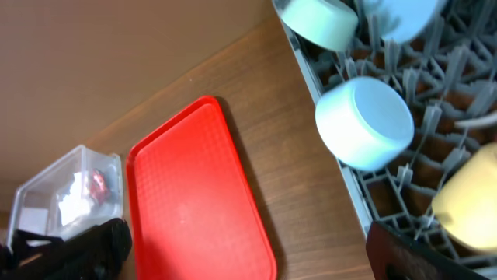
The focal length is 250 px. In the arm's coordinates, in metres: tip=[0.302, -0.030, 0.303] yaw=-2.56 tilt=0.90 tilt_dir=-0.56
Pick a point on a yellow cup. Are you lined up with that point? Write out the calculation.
Yellow cup: pixel (464, 202)
Going straight down, the gripper lands at: (350, 233)
Offset right in the picture ≈ 0.117 m
Offset up in the picture ≈ 0.027 m
Picture right, in the arm's axes = (cos(yaw), sin(yaw)) = (cos(-2.56), sin(-2.56)) = (-0.836, -0.549)
Picture up, in the arm's axes = (-sin(yaw), cos(yaw)) = (0.549, -0.836)
Move = offset right × picture right + offset up × picture up = 0.117 × (-0.836, -0.549) + 0.027 × (0.549, -0.836) = (-0.083, -0.087) m
Target = tip + move = (0.302, -0.030) + (-0.083, -0.087) = (0.219, -0.117) m
Length of the move = √((-0.083)² + (-0.087)²) = 0.120 m
Lined up (within 0.02 m)? 0.120 ≥ 0.02, so no
